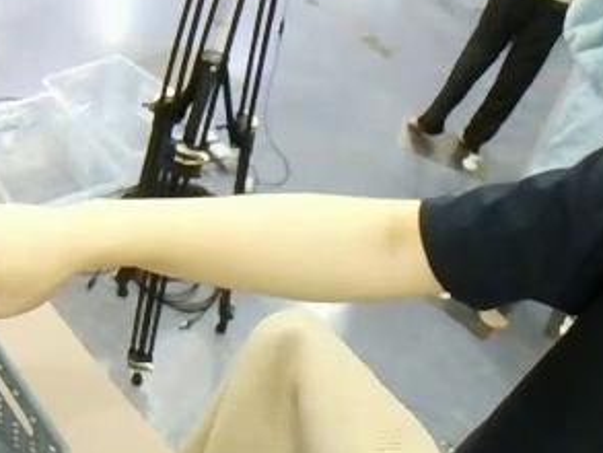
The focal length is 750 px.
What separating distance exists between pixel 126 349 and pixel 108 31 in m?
1.775

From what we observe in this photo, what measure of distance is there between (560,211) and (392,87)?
9.543ft

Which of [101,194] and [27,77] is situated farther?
[27,77]

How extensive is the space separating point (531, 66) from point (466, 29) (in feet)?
4.841

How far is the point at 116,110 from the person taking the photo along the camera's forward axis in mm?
2599

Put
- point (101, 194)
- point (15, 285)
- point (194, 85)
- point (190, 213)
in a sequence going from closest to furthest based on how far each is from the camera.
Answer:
point (15, 285)
point (190, 213)
point (194, 85)
point (101, 194)

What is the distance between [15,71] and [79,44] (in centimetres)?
36.0

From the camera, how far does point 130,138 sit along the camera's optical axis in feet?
8.157

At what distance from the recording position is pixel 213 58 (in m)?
1.451

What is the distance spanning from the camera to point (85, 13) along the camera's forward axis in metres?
3.265

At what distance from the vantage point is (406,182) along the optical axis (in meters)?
2.820

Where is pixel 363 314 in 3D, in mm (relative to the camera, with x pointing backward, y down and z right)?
(-2228, 261, 184)

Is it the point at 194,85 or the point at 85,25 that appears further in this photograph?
the point at 85,25

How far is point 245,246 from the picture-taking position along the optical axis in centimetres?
55.1

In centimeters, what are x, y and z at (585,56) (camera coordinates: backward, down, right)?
(-171.9, -43.5, 67.8)

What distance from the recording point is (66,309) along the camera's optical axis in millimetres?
1952

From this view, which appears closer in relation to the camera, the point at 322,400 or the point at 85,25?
the point at 322,400

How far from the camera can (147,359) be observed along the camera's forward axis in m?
1.774

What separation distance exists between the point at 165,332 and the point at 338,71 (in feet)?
5.749

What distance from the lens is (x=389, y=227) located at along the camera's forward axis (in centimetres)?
56.7

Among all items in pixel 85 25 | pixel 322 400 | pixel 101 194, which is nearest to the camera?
pixel 322 400

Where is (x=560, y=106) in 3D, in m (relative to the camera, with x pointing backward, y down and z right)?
(-1.906, -0.337, 0.679)

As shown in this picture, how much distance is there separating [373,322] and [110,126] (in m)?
1.124
